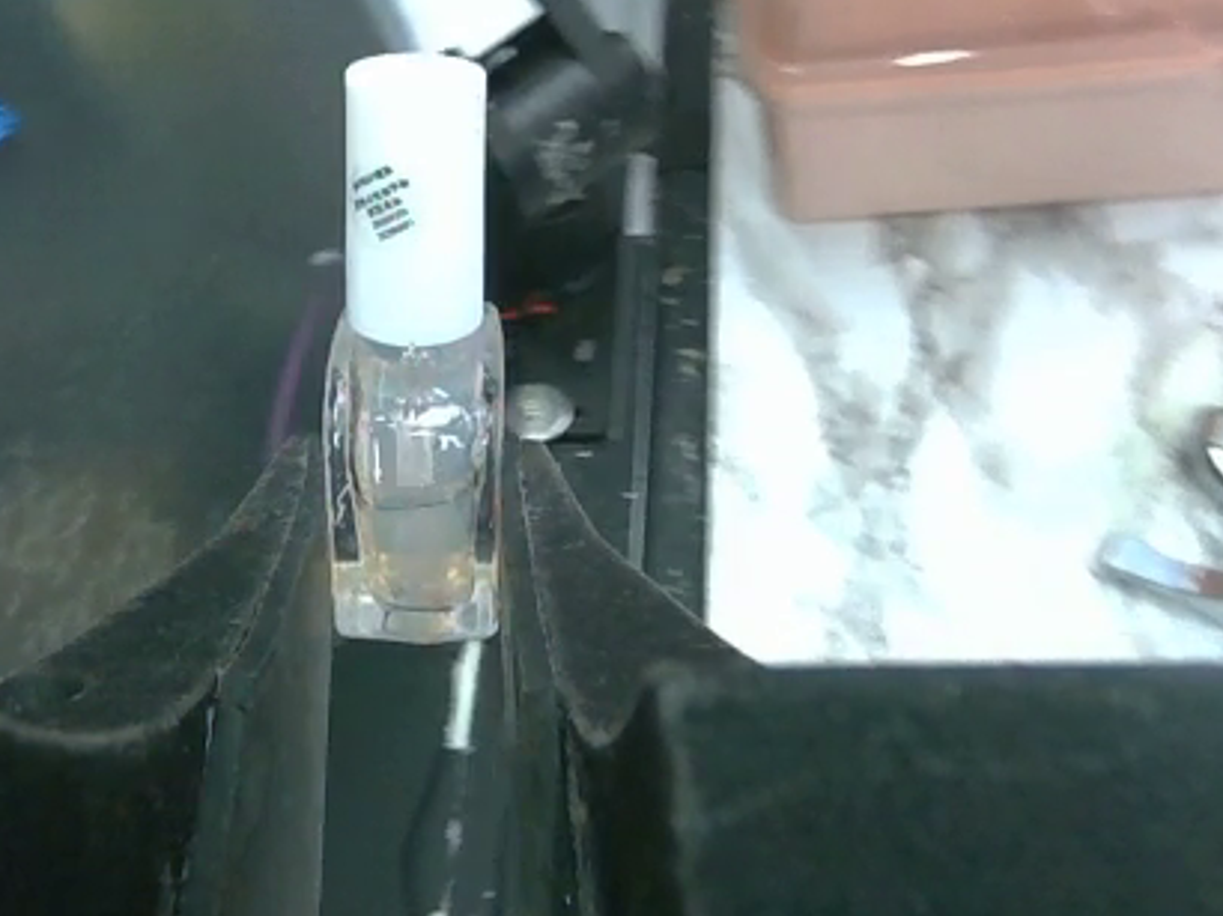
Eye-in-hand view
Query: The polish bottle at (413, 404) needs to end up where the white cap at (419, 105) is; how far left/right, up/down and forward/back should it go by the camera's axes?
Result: Right: 0.00 m / up: 0.03 m / back: 0.01 m.
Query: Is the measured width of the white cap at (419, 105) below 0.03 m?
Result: Yes.
